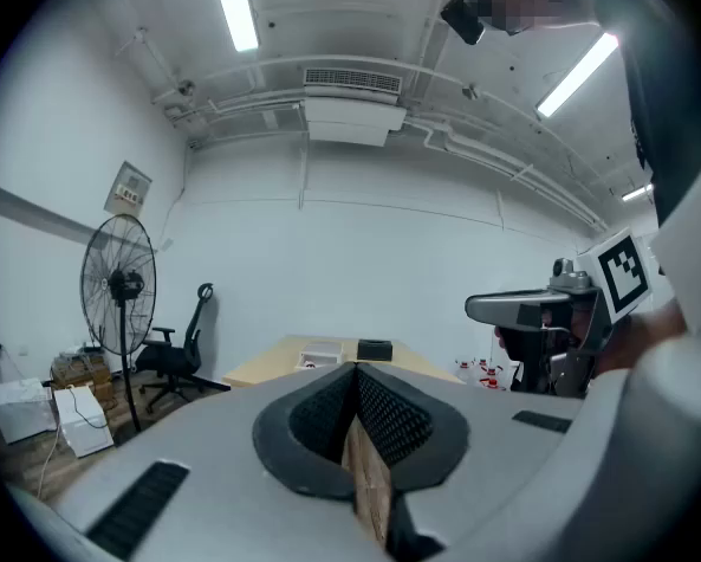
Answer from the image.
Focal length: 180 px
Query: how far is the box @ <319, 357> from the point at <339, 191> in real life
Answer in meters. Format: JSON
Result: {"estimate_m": 1.64}
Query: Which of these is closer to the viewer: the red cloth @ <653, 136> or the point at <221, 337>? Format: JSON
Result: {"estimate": null}
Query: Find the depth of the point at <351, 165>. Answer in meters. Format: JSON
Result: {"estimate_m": 1.82}
